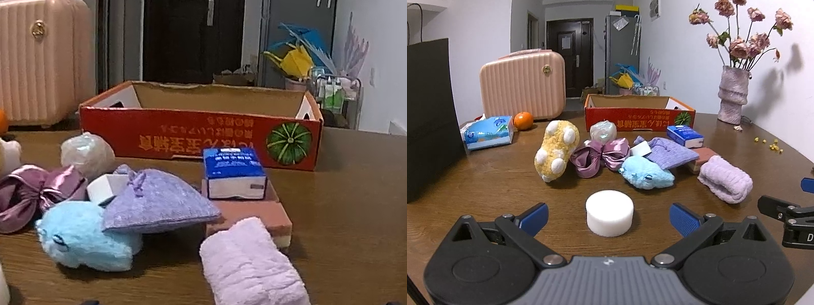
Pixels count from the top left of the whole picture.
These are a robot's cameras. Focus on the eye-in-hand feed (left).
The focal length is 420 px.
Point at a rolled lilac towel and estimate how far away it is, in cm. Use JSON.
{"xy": [252, 278], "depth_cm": 24.3}
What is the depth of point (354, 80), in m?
2.28
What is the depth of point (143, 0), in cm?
438.5
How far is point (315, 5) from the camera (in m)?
2.86
